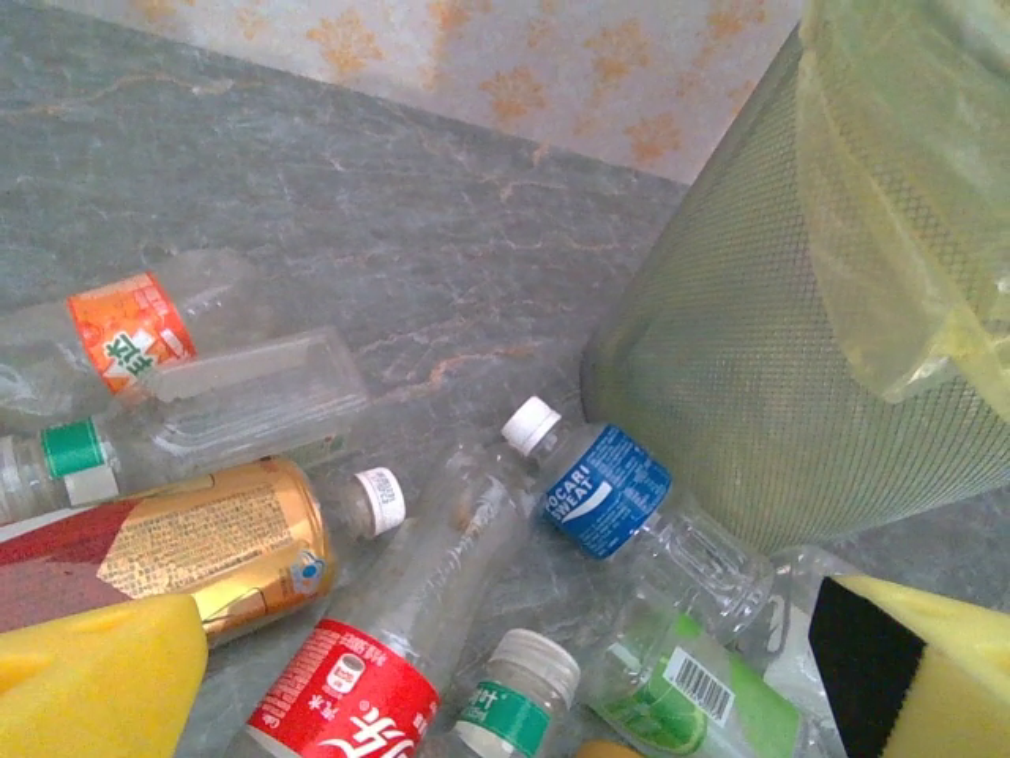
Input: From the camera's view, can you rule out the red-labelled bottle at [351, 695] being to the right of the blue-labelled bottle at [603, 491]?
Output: yes
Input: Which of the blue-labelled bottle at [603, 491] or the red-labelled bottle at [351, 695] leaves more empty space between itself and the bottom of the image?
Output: the blue-labelled bottle
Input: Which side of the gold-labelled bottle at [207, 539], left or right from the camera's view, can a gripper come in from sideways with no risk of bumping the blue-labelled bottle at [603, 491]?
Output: left
